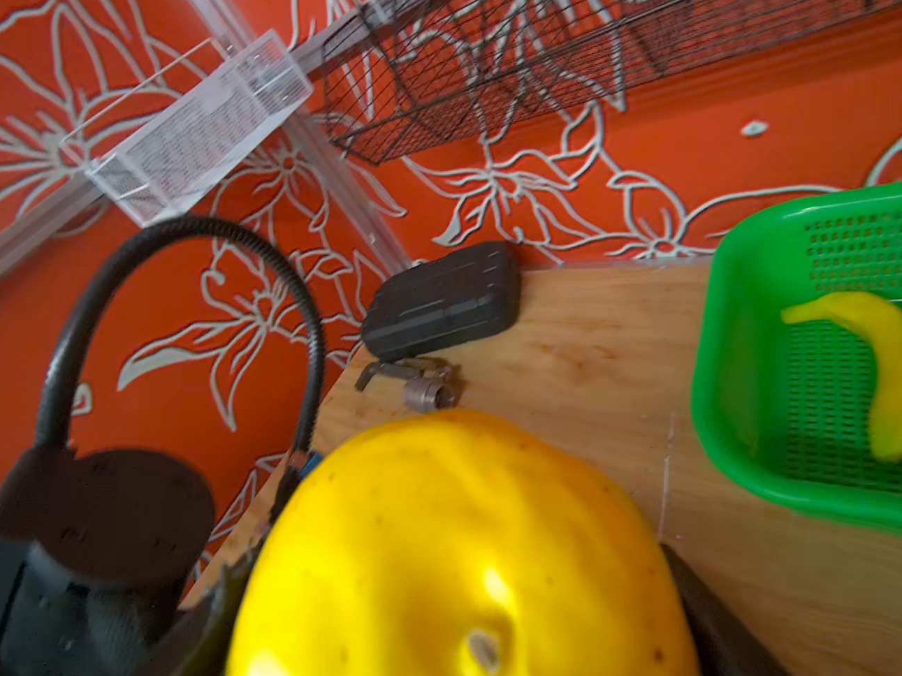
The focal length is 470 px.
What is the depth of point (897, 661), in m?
0.278
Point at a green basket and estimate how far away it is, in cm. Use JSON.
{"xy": [783, 382], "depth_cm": 42.0}
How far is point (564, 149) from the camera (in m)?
0.591
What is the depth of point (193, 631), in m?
0.073
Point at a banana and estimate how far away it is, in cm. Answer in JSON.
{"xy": [862, 312], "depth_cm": 39.0}
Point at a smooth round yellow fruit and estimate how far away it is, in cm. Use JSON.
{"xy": [462, 595], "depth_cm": 6.8}
